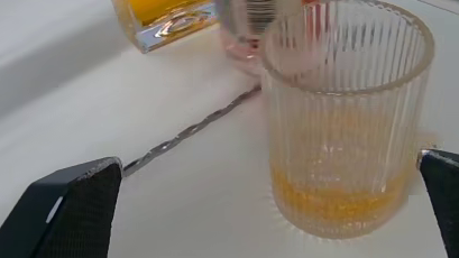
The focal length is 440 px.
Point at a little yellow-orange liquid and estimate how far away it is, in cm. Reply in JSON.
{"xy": [334, 192], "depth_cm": 19.5}
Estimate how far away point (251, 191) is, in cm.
24.5
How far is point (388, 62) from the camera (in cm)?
19.2
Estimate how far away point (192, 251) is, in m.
0.223
